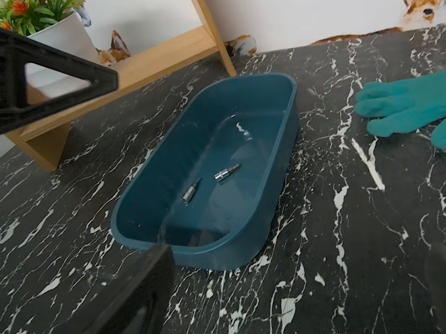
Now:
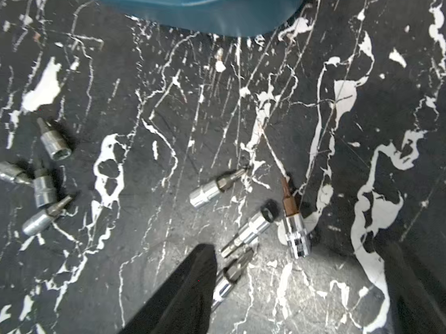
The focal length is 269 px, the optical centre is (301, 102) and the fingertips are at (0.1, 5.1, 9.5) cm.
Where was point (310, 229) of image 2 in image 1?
out of view
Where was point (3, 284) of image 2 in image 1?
out of view
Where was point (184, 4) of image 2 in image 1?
[195, 253]
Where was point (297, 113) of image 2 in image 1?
[256, 327]
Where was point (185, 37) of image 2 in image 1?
[190, 273]
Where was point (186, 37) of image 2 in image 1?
[191, 272]
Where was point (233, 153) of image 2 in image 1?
out of view
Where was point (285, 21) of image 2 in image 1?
[253, 258]
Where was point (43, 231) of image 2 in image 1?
out of view
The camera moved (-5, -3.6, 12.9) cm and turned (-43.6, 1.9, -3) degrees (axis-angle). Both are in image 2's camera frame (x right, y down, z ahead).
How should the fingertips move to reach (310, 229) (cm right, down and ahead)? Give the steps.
Same point in image 1: out of view, so can't triangulate
Depth ≈ 14.9 cm
Right of the camera ≈ 0.5 cm
Down from the camera ≈ 6.6 cm
From the fingertips = (right, down, depth) − fingertips = (0.5, 6.6, 14.9) − (0.1, 5.1, 9.5) = (0.4, 1.5, 5.4) cm
Is that point where the fingertips would close? no
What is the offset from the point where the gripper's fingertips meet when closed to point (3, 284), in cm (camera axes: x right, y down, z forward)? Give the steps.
Same point in image 1: out of view, so can't triangulate
Depth ≈ 18.2 cm
Right of the camera ≈ -20.2 cm
Down from the camera ≈ 11.5 cm
From the fingertips = (right, down, depth) − fingertips = (-20.2, 11.5, 18.2) − (0.1, 5.1, 9.5) = (-20.3, 6.4, 8.7) cm
Is that point where the fingertips would close? no
